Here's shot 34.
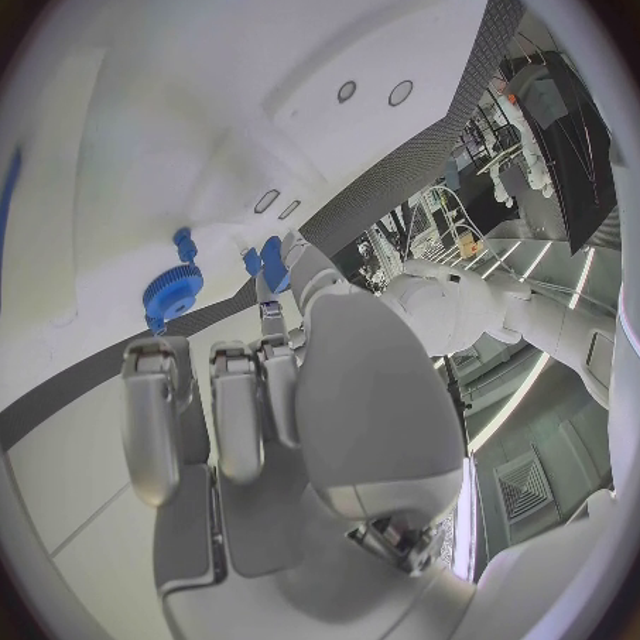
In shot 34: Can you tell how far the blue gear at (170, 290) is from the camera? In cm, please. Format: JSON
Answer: {"value_cm": 13.6}
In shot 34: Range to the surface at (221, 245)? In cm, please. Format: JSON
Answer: {"value_cm": 16.1}
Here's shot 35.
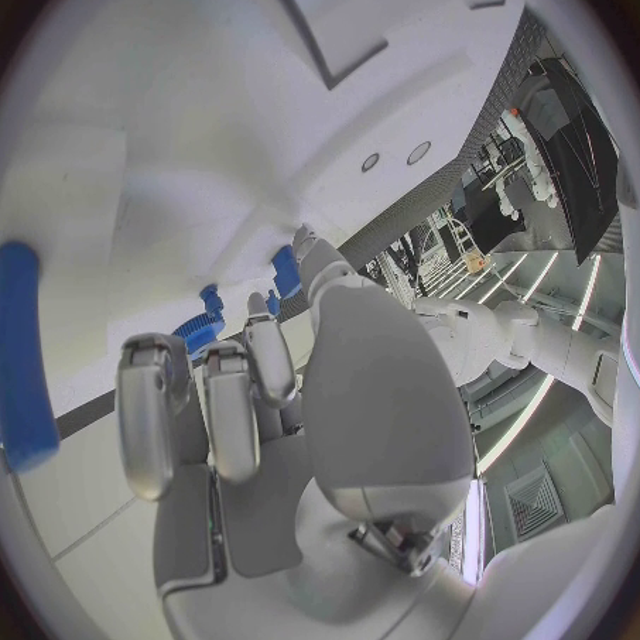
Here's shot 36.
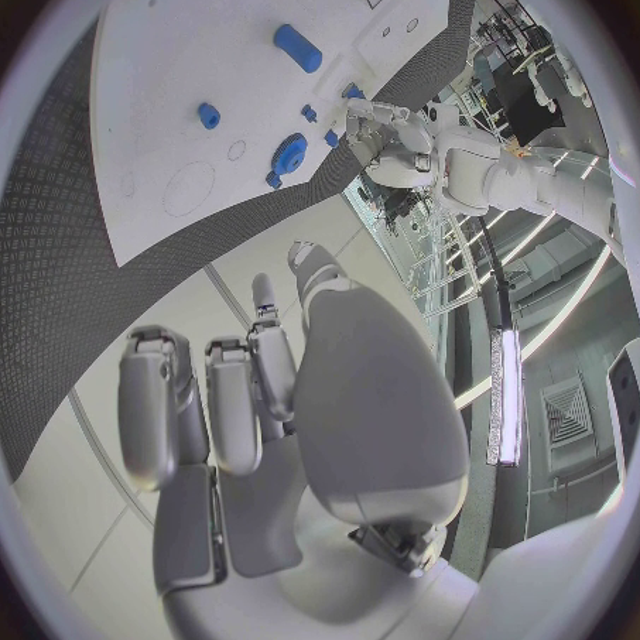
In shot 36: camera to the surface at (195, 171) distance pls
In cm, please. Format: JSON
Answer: {"value_cm": 14.8}
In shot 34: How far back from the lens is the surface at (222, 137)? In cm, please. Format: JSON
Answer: {"value_cm": 7.2}
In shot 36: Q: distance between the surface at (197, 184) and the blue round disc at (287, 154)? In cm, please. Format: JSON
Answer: {"value_cm": 13.1}
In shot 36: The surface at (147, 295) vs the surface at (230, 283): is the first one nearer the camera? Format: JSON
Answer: {"value": true}
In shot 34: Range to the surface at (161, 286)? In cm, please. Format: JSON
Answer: {"value_cm": 12.8}
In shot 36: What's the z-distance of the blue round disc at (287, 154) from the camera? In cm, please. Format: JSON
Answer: {"value_cm": 23.0}
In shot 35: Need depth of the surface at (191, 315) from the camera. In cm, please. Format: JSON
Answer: {"value_cm": 14.2}
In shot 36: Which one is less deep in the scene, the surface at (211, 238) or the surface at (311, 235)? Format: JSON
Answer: {"value": "surface at (211, 238)"}
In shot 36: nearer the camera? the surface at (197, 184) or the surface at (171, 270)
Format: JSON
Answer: {"value": "surface at (197, 184)"}
